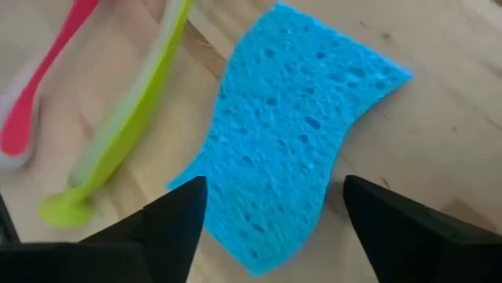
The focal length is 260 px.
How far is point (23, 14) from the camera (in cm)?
22.1
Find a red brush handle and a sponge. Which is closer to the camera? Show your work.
Red brush handle: at (16, 130), depth ≈ 18.4 cm
Sponge: at (306, 79), depth ≈ 10.2 cm
Comparison: 10.2 < 18.4
Closer: sponge
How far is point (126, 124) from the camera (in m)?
0.143
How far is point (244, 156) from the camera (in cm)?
11.3
